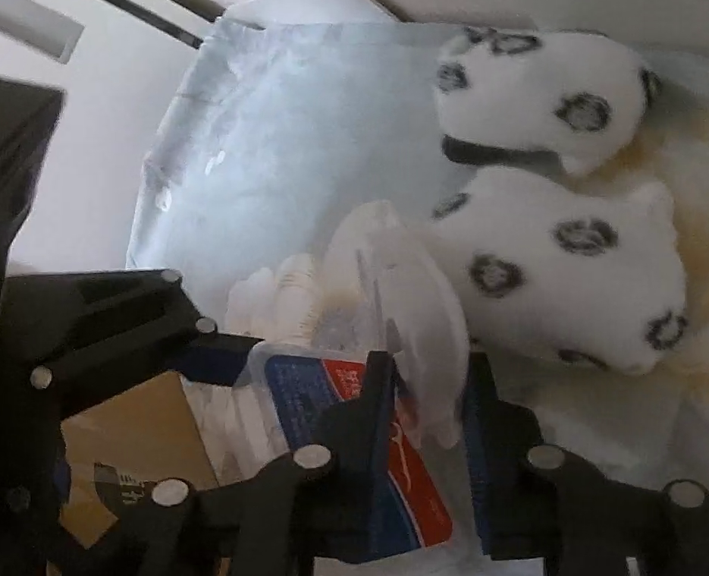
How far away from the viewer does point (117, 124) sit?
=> 43.2 cm
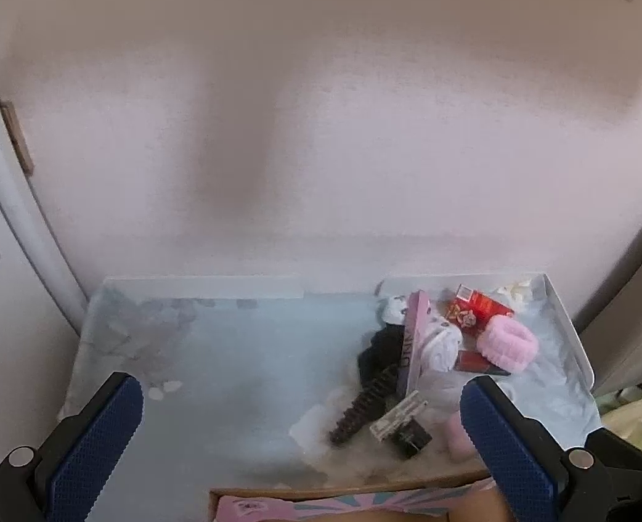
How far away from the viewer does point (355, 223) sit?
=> 39.4 cm
